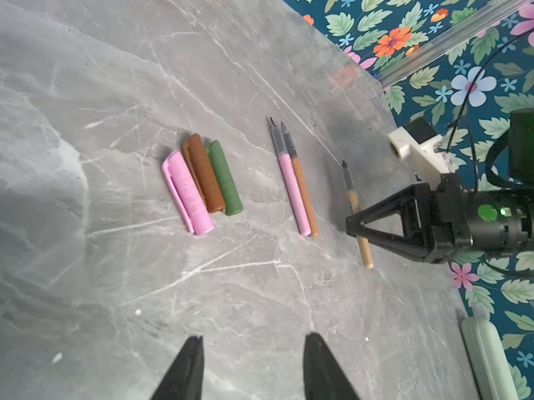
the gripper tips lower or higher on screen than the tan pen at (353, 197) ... Lower
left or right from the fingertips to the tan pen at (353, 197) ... Right
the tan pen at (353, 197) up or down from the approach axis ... Down
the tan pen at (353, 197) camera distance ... 37 cm
